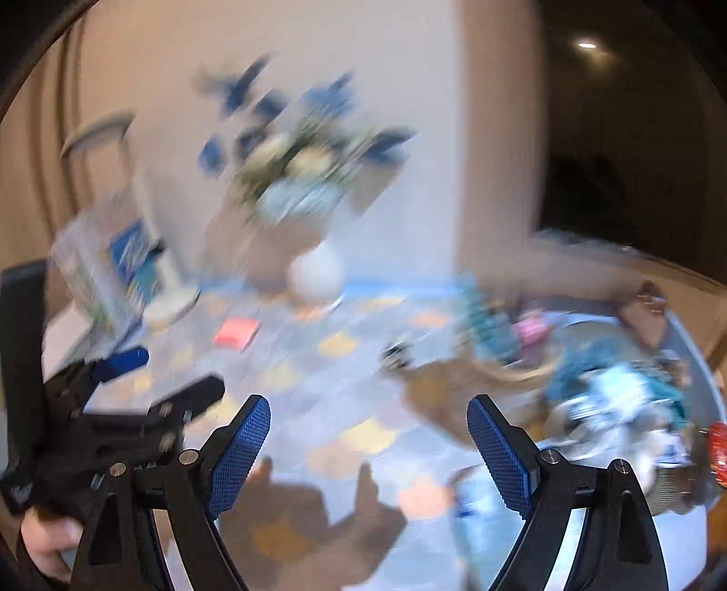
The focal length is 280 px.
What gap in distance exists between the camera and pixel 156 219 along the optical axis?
19.31 inches

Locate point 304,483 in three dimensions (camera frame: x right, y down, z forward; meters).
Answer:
(-0.062, 0.161, 0.241)

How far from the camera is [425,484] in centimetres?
23.2

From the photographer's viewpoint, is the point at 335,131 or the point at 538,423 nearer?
the point at 538,423

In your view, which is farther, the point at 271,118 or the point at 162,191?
the point at 162,191

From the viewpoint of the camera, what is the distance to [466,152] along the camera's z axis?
13.45 inches

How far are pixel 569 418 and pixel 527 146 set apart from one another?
1.231 ft

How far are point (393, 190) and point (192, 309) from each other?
44.8 centimetres

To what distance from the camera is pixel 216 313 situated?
18.68 inches

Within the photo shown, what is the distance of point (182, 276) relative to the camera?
1.936 ft

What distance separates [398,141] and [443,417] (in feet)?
1.228

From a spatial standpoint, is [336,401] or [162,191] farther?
[162,191]

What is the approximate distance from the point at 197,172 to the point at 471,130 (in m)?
0.492

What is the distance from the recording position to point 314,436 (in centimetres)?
28.4

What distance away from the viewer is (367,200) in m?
0.422

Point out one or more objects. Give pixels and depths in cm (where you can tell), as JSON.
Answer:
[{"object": "round grey tub", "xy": [700, 364]}, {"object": "flower pot", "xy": [316, 273], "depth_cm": 41.0}]

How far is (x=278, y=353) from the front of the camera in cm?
38.6

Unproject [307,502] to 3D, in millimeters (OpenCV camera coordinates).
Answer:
(-57, 174, 225)
